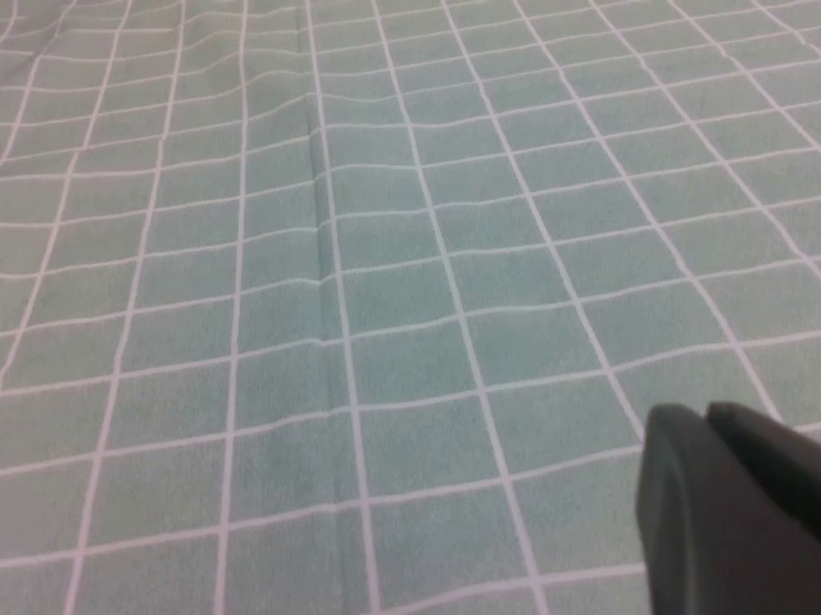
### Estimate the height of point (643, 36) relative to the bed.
It's 0.0 centimeters up.

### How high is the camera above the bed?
The camera is at 21.9 centimeters.

